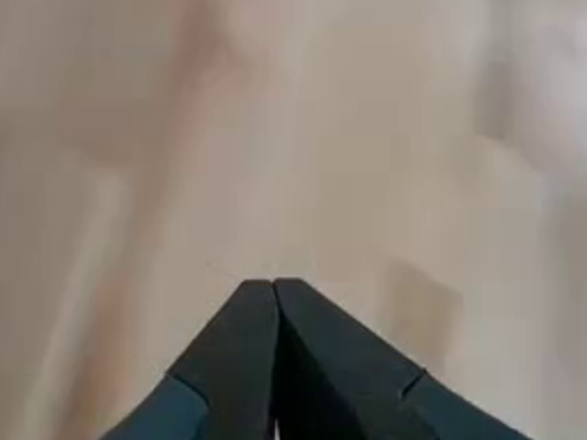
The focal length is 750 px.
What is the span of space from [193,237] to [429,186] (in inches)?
4.02

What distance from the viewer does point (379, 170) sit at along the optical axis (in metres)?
0.249

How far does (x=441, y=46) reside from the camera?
11.31 inches

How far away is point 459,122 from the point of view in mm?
284

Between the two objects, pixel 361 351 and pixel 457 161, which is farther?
pixel 457 161

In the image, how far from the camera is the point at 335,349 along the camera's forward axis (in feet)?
0.270

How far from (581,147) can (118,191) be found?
0.230 m

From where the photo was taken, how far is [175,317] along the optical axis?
18.6 cm

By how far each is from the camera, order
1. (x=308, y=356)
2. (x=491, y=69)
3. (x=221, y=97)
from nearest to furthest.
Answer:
(x=308, y=356)
(x=221, y=97)
(x=491, y=69)

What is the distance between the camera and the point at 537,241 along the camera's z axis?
0.979 feet

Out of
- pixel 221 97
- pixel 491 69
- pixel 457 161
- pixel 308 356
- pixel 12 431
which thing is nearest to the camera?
pixel 308 356

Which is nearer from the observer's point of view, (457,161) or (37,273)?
(37,273)

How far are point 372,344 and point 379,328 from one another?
0.494 feet

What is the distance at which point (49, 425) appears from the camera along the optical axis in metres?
0.159

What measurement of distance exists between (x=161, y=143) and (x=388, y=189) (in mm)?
86

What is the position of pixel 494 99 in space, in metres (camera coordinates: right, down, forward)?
(0.078, -0.048, 0.302)

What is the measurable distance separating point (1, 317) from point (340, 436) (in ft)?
0.357

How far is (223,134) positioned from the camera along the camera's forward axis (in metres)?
0.208

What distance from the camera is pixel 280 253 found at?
0.699ft

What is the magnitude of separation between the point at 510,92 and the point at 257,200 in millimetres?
147

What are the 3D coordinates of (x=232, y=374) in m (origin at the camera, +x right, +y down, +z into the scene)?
(-0.006, 0.015, 0.074)

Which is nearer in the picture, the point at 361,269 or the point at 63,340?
the point at 63,340

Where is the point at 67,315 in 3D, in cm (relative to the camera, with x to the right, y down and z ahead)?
(-5.2, 2.2, 16.7)
